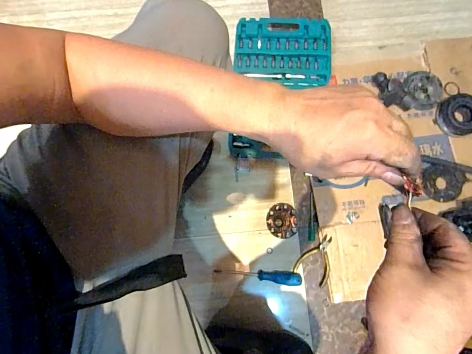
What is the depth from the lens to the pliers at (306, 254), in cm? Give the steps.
Edge pixels: (327, 234), (321, 287)
Physical size across the line of sight ≈ 12.6 cm
Size in the image = √((327 − 321)² + (287 − 234)²) = 53 px
Focal length ≈ 320 px
Distance = focal length × physical size / size in the image = 320 × 12.6 / 53 = 76.1 cm
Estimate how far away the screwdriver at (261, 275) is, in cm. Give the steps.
Edge pixels: (215, 269), (302, 281)
Physical size across the line of sight ≈ 20.1 cm
Size in the image = √((302 − 215)² + (281 − 269)²) = 88 px
Distance = focal length × physical size / size in the image = 320 × 20.1 / 88 = 73.1 cm
